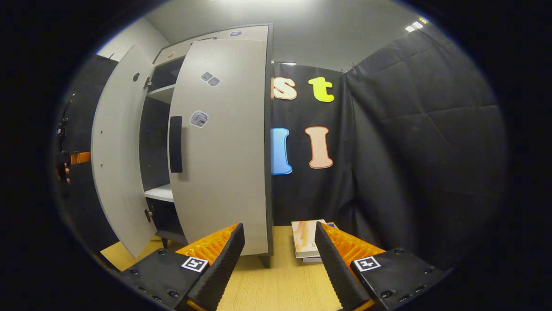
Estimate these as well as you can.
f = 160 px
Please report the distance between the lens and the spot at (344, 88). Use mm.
1026 millimetres
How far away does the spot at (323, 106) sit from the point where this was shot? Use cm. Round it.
99 centimetres
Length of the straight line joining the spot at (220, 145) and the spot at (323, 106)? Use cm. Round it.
86 centimetres
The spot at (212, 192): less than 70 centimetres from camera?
Yes
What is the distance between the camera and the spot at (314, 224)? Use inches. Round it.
26 inches
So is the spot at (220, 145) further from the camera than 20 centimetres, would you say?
Yes
